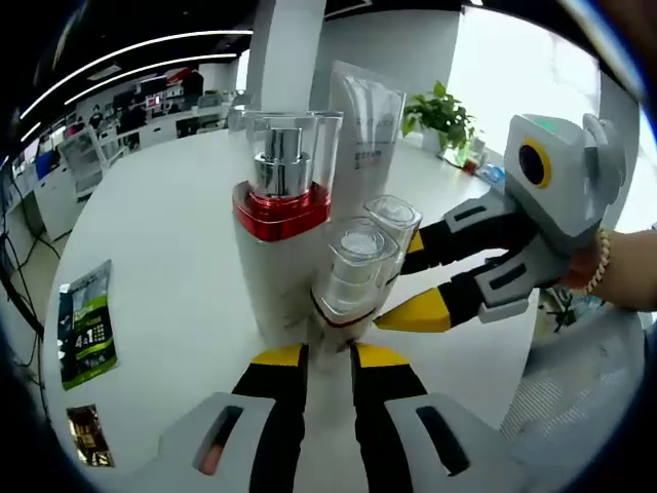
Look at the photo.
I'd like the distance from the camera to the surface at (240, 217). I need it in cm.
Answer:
8.4
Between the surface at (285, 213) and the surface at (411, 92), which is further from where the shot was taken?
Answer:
surface at (411, 92)
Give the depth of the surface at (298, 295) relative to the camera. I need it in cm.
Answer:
10.9
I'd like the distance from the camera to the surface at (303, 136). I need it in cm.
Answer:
7.0
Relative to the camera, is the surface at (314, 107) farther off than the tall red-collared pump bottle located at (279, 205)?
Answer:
Yes
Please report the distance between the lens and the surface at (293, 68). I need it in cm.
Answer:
202.1
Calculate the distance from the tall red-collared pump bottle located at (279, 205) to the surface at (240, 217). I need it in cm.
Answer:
1.9
